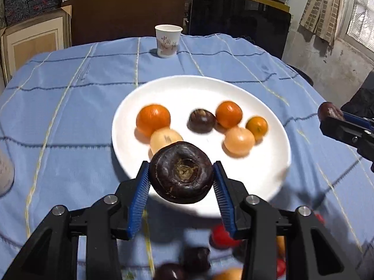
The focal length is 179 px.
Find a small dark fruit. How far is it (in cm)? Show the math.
Location: (201, 121)
Edges: (188, 117), (215, 125)
Size in the image = sqrt((215 - 188)**2 + (125 - 117)**2) = 28 px
True size ~ 4.1 cm
Depth = focal length * true size / size in the image = 179 * 4.1 / 28 = 26.2 cm
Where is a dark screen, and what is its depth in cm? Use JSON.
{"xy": [239, 18], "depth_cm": 117.6}
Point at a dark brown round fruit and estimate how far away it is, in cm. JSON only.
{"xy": [182, 171], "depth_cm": 10.8}
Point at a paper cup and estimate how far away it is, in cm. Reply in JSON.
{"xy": [168, 41], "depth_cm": 43.1}
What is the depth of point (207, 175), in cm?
10.7
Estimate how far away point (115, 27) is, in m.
1.07
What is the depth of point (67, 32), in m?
0.92
